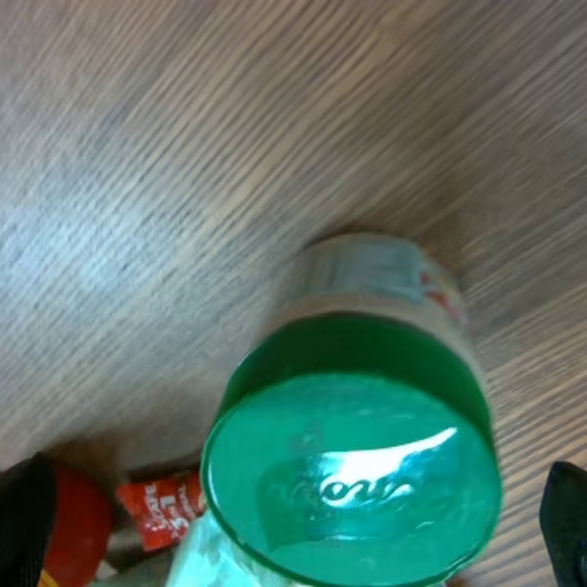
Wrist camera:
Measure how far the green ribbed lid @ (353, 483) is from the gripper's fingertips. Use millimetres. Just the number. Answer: 20
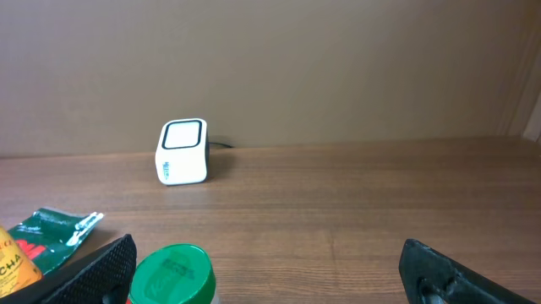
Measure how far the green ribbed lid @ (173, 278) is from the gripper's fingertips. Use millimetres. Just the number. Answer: 156
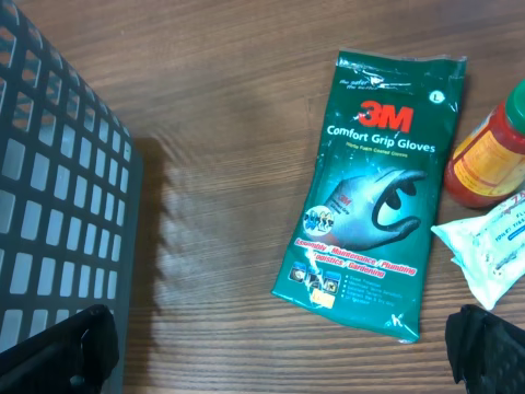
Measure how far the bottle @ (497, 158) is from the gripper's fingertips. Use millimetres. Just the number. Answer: 235
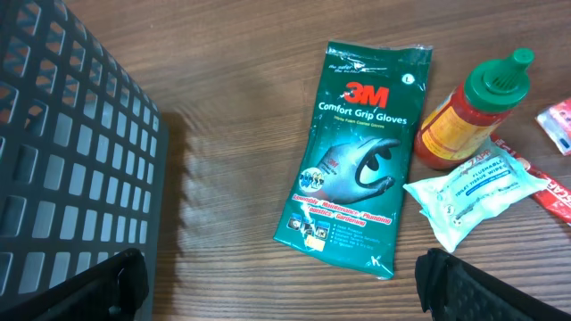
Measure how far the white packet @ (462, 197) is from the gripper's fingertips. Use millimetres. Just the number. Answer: 281
